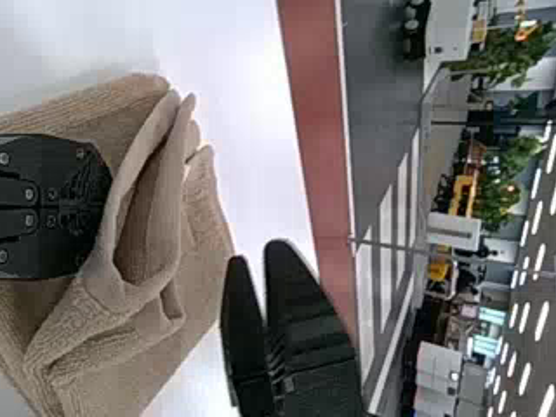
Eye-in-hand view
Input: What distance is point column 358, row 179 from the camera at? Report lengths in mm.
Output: 3749 millimeters
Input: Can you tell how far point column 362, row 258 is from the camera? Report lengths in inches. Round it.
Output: 164 inches
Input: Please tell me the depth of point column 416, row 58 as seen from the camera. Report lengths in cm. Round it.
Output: 492 centimeters
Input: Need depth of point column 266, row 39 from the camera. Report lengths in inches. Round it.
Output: 16 inches
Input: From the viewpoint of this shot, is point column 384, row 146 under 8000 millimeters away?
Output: yep
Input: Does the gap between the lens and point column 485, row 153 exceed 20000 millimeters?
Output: nope
